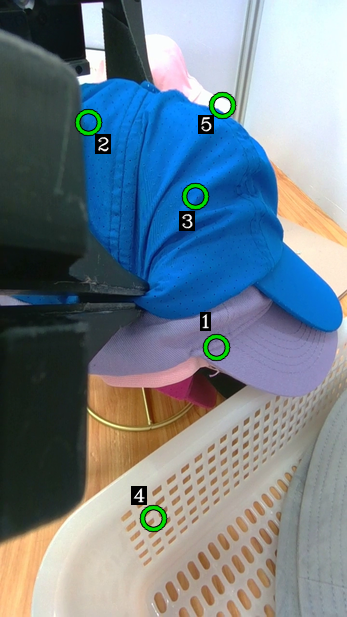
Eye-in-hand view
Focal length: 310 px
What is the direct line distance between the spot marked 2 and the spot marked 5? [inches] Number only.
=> 17.0
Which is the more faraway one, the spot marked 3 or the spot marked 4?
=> spot marked 4
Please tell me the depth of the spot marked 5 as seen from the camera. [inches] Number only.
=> 18.9
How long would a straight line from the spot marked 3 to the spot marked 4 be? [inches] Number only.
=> 7.5
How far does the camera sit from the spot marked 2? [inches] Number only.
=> 5.3
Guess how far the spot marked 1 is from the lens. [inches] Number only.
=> 5.8
